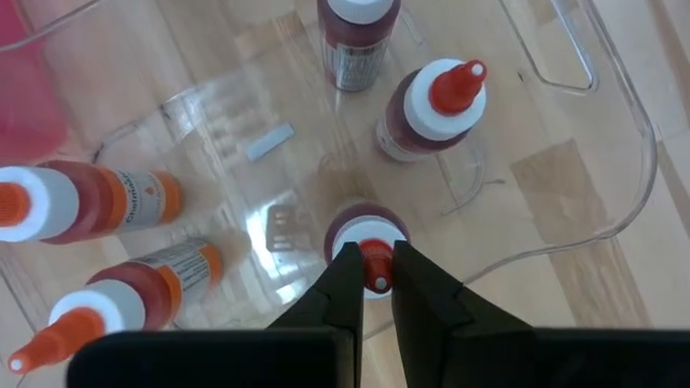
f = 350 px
If you covered the left half of this photo with your hand, would most of the red nozzle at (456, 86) still be visible?
yes
For the slowest grab of the red nozzle, should the gripper parked at the left or right edge of the picture be used?
left
